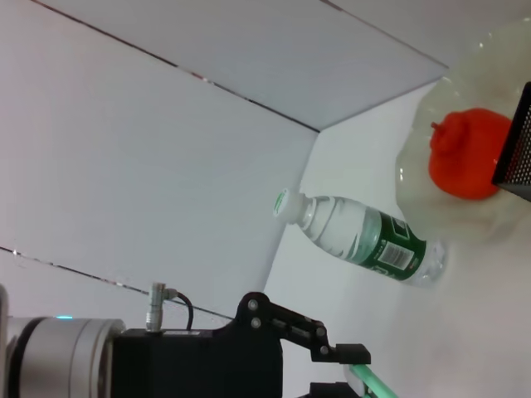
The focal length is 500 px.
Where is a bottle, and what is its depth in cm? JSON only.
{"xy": [358, 234], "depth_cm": 47.7}
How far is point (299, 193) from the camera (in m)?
0.479
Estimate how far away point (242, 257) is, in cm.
95.7
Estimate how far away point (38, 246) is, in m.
0.844
